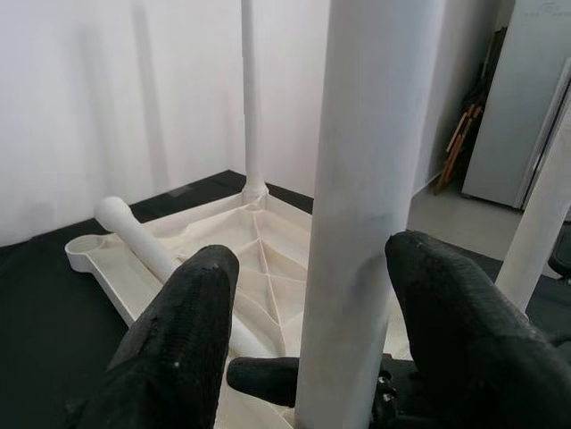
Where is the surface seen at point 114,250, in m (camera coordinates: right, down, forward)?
(-0.266, 0.061, 0.555)

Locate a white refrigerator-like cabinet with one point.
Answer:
(522, 99)

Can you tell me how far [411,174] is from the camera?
0.102 metres

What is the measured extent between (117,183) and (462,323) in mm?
770

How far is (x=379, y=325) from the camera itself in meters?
0.110

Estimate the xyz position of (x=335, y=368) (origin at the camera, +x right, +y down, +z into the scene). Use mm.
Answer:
(14, 48, 111)

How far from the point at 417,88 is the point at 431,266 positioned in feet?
0.147

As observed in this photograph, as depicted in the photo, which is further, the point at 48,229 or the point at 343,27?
the point at 48,229

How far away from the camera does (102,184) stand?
709 millimetres

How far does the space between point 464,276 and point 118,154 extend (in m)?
0.754

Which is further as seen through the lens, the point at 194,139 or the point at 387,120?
the point at 194,139

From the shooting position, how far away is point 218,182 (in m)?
0.902

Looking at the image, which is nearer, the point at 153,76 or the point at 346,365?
the point at 346,365

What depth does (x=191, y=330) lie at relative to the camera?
0.066 m

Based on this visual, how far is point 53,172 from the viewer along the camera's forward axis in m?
0.637

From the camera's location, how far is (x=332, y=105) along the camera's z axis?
96 mm

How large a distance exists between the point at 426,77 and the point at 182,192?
2.635 feet

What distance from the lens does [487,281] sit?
0.227ft
